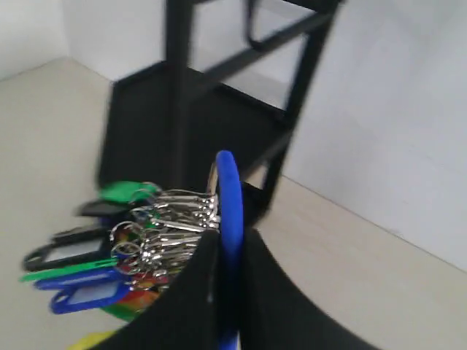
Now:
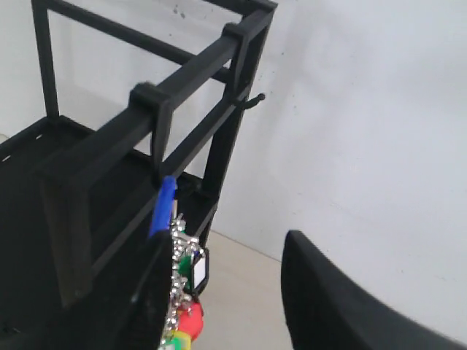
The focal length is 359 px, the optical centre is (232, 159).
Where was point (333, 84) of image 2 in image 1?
[419, 17]
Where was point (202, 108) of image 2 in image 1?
[290, 53]
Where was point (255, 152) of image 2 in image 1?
[338, 97]
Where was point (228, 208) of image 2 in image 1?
[310, 158]
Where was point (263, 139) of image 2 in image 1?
[347, 82]
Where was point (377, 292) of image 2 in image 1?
[464, 258]
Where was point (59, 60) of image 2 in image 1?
hidden
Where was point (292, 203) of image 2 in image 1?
[374, 151]
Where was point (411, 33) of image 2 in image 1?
out of view
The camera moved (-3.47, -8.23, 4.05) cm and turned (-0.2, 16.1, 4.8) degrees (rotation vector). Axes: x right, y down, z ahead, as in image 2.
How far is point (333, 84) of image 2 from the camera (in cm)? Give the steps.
Same point in image 1: (419, 17)
Lens distortion: small
Without the rotation = (419, 17) rotated by (0.2, -16.1, -4.8) degrees = (294, 19)
Disparity in y = 19 − 84 = -65 px
Pixels from centre = 19 − 159 = -140 px
Depth = (focal length × move down − pixels from centre × move ahead) ÷ disparity = (359 × (-8.23) − (-140) × 4.05) ÷ (-65) = (-2954.57 − (-567)) ÷ (-65) = -2387.57 ÷ (-65) = 36.7 cm
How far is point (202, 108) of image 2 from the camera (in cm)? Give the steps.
Same point in image 1: (290, 53)
Lens distortion: small
Without the rotation = (290, 53) rotated by (0.2, -16.1, -4.8) degrees = (179, 52)
Disparity in y = 52 − 108 = -56 px
Pixels from centre = 52 − 159 = -107 px
Depth = (focal length × move down − pixels from centre × move ahead) ÷ disparity = (359 × (-8.23) − (-107) × 4.05) ÷ (-56) = (-2954.57 − (-433.35)) ÷ (-56) = -2521.22 ÷ (-56) = 45.0 cm
